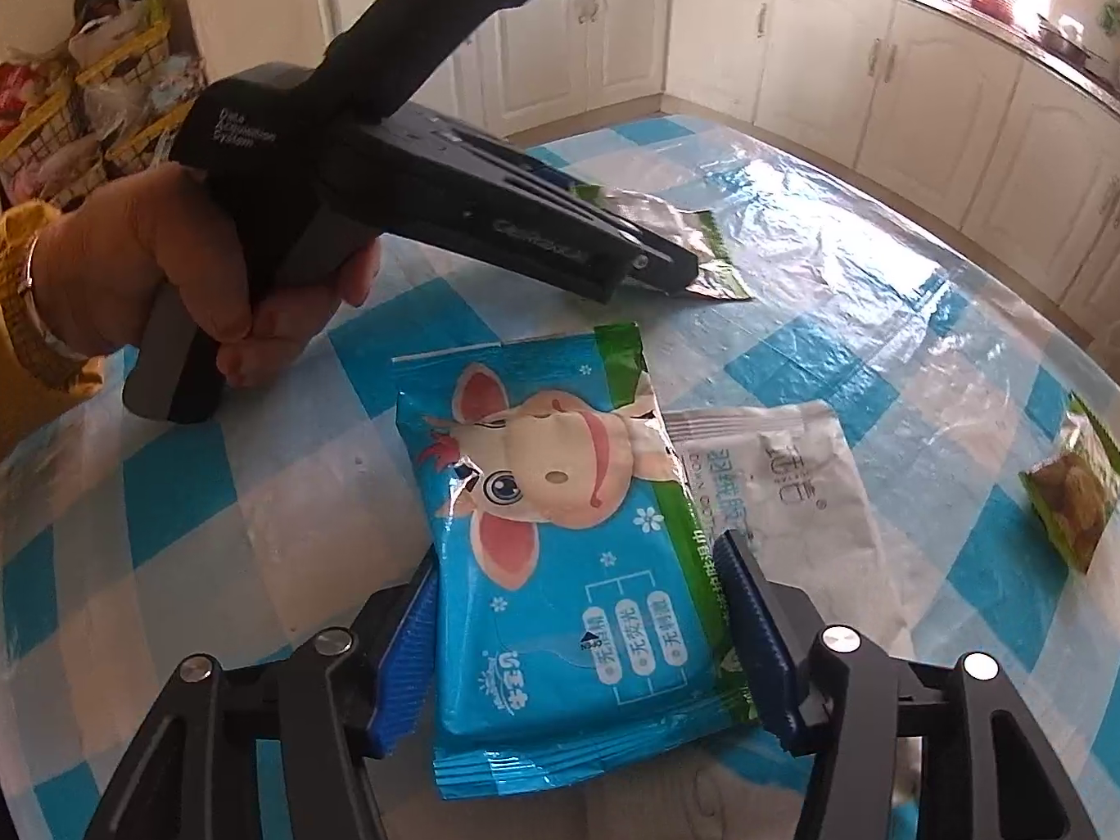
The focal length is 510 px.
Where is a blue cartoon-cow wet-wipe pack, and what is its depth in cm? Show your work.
Pixel: (557, 528)
Edge pixels: (440, 578), (698, 531)
Apparent size = sqrt((698 - 440)**2 + (578 - 531)**2) = 262 px
True size ~ 5.8 cm
Depth = focal length * true size / apparent size = 510 * 5.8 / 262 = 11.3 cm
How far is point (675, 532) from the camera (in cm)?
11.1
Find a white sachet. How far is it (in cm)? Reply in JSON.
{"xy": [803, 494], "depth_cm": 13.4}
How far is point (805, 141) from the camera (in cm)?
143.0
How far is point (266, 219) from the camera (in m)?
0.11
